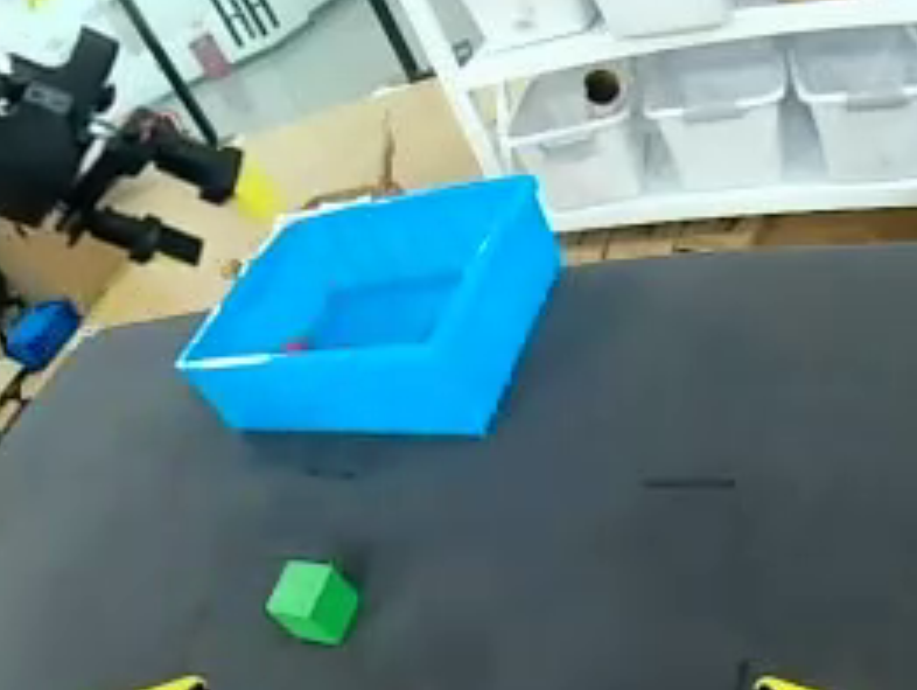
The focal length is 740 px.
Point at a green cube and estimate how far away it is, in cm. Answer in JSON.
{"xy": [313, 607], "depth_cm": 34.0}
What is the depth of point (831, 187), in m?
1.360
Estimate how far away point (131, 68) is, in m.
3.609
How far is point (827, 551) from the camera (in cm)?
29.0
